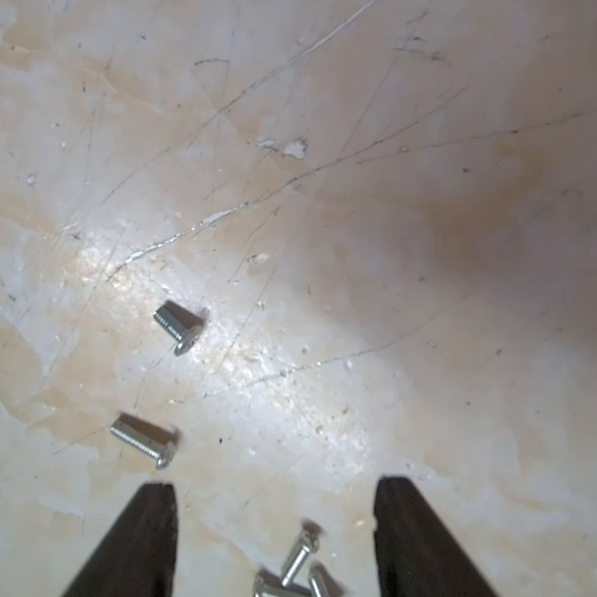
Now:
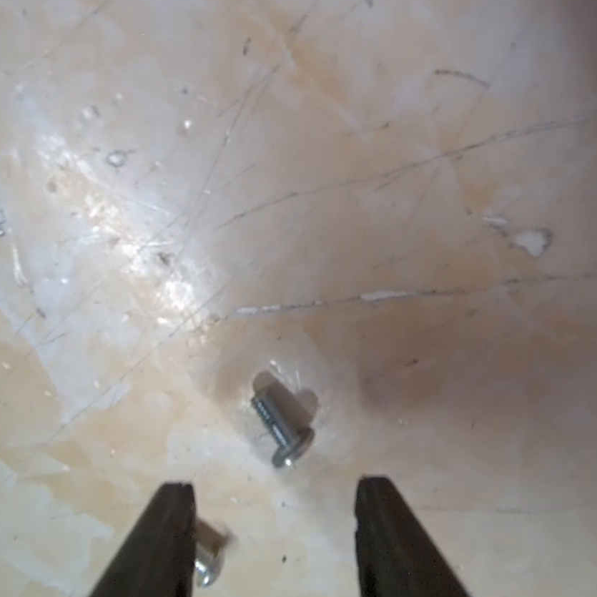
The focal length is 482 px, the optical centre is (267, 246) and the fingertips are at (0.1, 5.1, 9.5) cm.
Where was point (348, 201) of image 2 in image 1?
[173, 161]
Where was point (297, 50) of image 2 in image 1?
[112, 78]
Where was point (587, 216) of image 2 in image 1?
[322, 121]
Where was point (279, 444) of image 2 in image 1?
[176, 340]
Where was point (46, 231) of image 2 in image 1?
[1, 240]
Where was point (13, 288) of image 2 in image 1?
out of view
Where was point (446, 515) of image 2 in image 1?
[320, 369]
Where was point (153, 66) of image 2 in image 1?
[36, 116]
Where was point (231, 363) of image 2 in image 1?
[137, 296]
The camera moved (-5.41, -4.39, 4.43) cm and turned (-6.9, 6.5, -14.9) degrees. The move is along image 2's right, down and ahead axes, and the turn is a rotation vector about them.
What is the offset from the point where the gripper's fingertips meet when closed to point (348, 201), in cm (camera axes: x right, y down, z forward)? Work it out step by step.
In image 1: (173, 161)
Lens distortion: small
Without the rotation = (173, 161) rotated by (6.9, -6.5, 14.9) degrees = (146, 67)
Shift in x = 146 - 348 = -202 px
Pixels from centre = 146 - 267 = -121 px
Depth = (focal length * move right - pixels from centre * move ahead) / shift = (482 * (-5.41) - (-121) * 4.43) / (-202) = (-2607.62 - (-536.03)) / (-202) = -2071.59 / (-202) = 10.3 cm
Right of the camera = (x - centre x) * depth / focal length = (348 - 267) * 10.3 / 482 = 1.7 cm
Down from the camera = (y - centre y) * depth / focal length = (201 - 246) * 10.3 / 482 = -1.0 cm
Offset = (right, down, depth) - fingertips = (1.7, -1.0, 10.3) - (0.1, 5.1, 9.5) = (1.6, -6.1, 0.8) cm
Is that point where the fingertips would close? no
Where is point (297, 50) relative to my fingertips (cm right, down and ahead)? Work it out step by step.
In image 1: (112, 78)
Lens distortion: small
Without the rotation = (112, 78) rotated by (6.9, -6.5, 14.9) degrees = (101, -44)
Shift in x = 101 - 297 = -196 px
Pixels from centre = 101 - 267 = -166 px
Depth = (focal length * move right - pixels from centre * move ahead) / shift = (482 * (-5.41) - (-166) * 4.43) / (-196) = (-2607.62 - (-735.38)) / (-196) = -1872.24 / (-196) = 9.6 cm
Right of the camera ≈ 0.6 cm
Down from the camera ≈ -3.6 cm
Offset = (right, down, depth) - fingertips = (0.6, -3.6, 9.6) - (0.1, 5.1, 9.5) = (0.5, -8.7, 0.1) cm
Is that point where the fingertips would close? no
